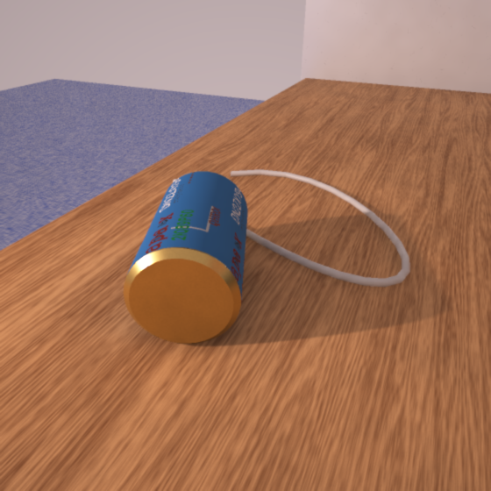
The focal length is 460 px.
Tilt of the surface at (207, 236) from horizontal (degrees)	23 degrees
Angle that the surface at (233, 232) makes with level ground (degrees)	54 degrees
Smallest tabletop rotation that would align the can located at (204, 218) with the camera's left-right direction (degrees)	88 degrees
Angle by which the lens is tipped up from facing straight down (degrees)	60 degrees
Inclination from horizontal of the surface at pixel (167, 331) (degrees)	90 degrees
